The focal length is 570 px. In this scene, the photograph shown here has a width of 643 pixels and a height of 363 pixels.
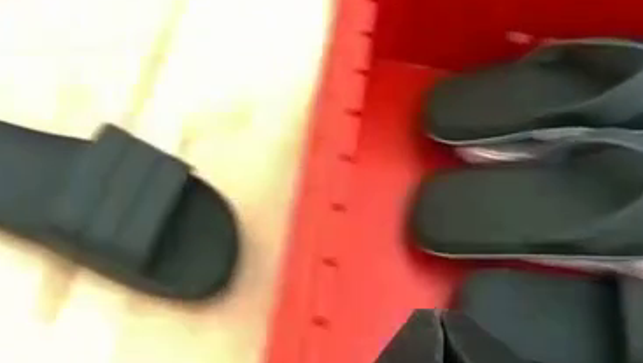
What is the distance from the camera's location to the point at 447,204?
1.570 ft

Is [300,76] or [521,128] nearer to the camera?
[521,128]

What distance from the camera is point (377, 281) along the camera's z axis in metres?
0.476

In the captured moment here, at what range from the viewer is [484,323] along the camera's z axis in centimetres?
43.1

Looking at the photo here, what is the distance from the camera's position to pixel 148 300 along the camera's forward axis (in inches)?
18.08

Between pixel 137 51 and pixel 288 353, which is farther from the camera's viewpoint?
pixel 137 51

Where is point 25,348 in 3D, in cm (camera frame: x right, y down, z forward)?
(-21.9, 12.5, 43.2)

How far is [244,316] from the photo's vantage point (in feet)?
1.506

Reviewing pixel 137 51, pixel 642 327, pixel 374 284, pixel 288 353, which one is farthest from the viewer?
pixel 137 51

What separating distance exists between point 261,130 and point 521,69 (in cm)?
25.1

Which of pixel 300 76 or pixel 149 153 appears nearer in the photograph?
pixel 149 153

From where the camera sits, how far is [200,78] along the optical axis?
1.899 feet

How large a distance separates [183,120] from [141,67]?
7.4cm

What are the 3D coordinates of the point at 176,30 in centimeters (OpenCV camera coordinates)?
(-14.5, -15.0, 60.6)

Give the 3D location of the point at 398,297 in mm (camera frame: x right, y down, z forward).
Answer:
(66, 98, 469)

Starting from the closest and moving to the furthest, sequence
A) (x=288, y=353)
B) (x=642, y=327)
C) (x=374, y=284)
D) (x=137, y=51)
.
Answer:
(x=288, y=353), (x=642, y=327), (x=374, y=284), (x=137, y=51)

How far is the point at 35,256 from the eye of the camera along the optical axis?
1.540 feet

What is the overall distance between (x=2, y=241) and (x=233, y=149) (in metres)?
0.201

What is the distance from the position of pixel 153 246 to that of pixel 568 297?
1.098 ft

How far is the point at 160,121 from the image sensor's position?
54.8 cm

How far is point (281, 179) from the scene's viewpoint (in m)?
0.529

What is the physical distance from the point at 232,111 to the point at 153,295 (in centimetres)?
19.4

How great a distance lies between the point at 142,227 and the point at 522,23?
0.388 m
